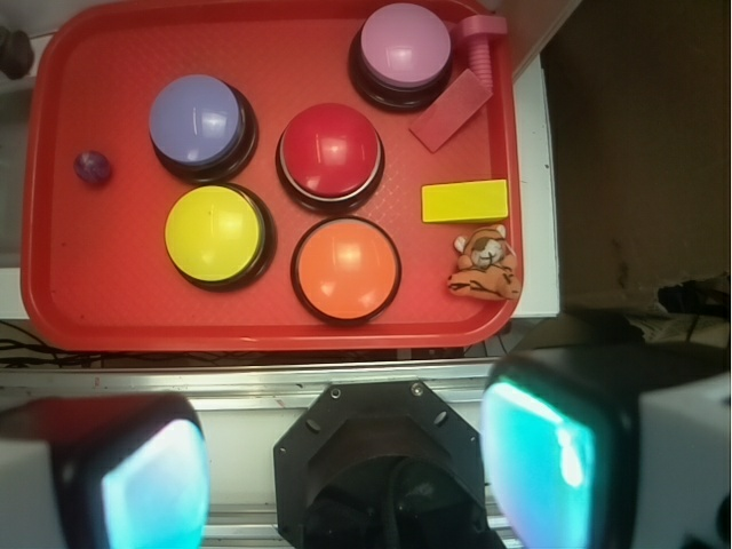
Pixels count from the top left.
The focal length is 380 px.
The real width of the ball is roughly 2.9 centimeters.
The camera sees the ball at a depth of 28.7 centimeters.
